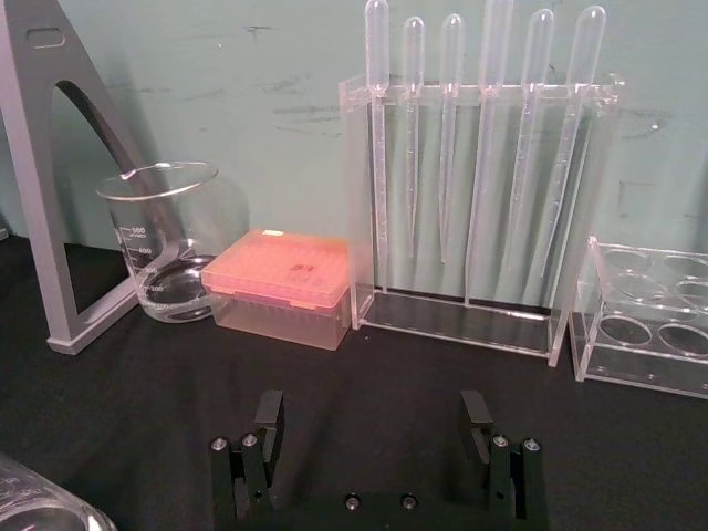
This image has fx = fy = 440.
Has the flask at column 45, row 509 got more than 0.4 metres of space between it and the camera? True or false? False.
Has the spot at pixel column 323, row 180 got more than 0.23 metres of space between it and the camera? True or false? True.
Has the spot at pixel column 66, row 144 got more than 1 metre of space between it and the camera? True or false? False.
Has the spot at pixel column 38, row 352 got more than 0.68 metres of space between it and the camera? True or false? False.
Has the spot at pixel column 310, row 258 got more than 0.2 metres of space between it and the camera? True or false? True.
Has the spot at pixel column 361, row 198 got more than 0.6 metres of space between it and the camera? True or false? False.
